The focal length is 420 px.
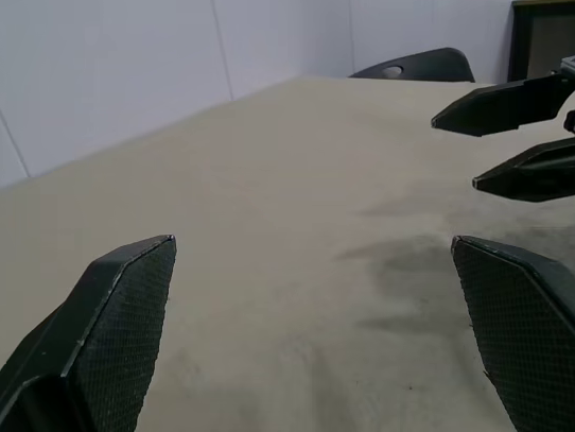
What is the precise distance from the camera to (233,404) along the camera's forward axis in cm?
20.9

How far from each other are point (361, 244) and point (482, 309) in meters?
0.225

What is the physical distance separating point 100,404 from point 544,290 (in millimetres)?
74

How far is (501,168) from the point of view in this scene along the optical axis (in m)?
0.195

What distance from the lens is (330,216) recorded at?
35.9cm

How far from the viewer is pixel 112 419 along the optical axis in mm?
67

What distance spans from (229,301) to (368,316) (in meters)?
0.091

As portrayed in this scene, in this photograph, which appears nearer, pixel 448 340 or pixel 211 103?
pixel 448 340

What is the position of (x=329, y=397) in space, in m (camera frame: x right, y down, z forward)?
(0.020, 0.089, 0.206)

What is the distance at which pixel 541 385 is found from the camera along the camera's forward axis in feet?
0.230

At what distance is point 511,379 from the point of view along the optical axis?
79 millimetres

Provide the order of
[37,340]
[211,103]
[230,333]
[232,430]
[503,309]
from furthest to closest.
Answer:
1. [211,103]
2. [230,333]
3. [232,430]
4. [503,309]
5. [37,340]

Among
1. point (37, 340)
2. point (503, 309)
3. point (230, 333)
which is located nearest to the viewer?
point (37, 340)

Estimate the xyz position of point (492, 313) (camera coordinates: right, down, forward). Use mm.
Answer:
(42, 20, 87)

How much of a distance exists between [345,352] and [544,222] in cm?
18.2

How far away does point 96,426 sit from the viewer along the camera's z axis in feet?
0.203

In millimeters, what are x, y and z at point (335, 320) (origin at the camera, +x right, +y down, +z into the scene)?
(29, 62, 250)

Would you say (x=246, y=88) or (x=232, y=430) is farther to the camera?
(x=246, y=88)

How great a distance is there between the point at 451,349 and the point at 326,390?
6.8 centimetres

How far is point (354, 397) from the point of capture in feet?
0.668

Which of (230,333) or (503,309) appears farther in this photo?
(230,333)

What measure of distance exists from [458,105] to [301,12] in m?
0.662

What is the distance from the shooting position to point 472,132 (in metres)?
0.251
